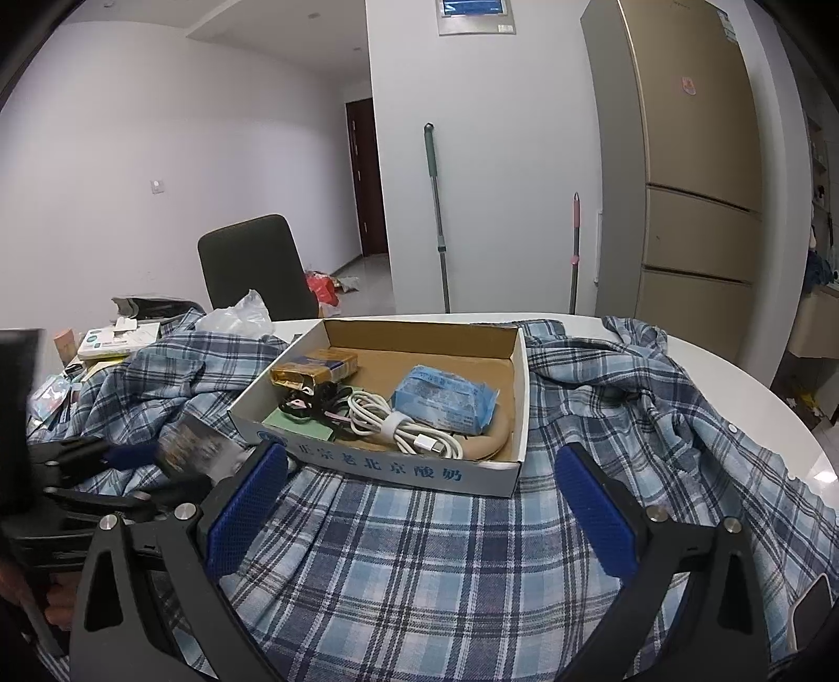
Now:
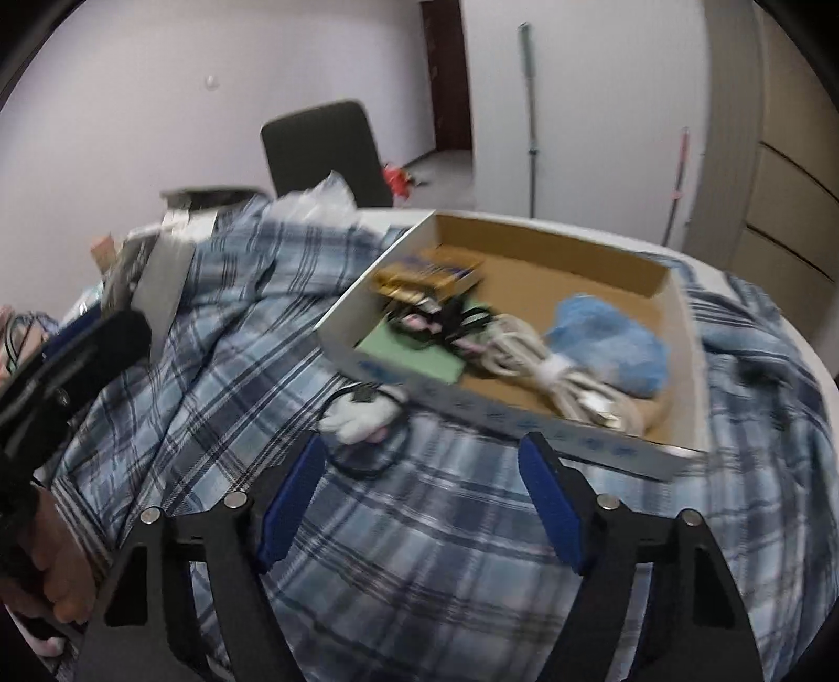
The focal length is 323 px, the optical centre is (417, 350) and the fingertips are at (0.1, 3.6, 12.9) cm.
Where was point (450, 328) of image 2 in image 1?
[327, 405]
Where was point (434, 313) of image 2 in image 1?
[313, 395]
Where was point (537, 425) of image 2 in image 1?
[378, 462]
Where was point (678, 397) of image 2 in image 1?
[515, 429]
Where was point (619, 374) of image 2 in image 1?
[447, 420]
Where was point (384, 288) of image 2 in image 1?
[278, 381]
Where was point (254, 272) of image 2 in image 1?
[189, 373]
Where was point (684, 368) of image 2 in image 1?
[518, 405]
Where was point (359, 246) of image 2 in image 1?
[268, 352]
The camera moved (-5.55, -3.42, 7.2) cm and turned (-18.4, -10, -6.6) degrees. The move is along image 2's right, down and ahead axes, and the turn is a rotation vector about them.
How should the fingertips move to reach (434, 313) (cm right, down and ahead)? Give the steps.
Same point in image 1: (313, 395)
Lens distortion: too large to triangulate
Depth ≈ 21.6 cm
Right of the camera = (x − centre x) × depth ÷ focal length = (434 − 417) × 21.6 ÷ 323 = 1.1 cm
Down from the camera = (y − centre y) × depth ÷ focal length = (313 − 350) × 21.6 ÷ 323 = -2.5 cm
From the fingertips = (right, down, depth) − fingertips = (1.1, -2.5, 21.6) − (0.1, 3.6, 12.9) = (1.0, -6.1, 8.7) cm
If I closed now, would that point be between the fingertips? no
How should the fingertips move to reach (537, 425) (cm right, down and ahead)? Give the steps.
Same point in image 1: (378, 462)
Lens distortion: too large to triangulate
Depth ≈ 15.4 cm
Right of the camera ≈ 6.1 cm
Down from the camera ≈ 3.8 cm
From the fingertips = (right, down, depth) − fingertips = (6.1, 3.8, 15.4) − (0.1, 3.6, 12.9) = (6.0, 0.2, 2.5) cm
If I closed now, would that point be between the fingertips? no
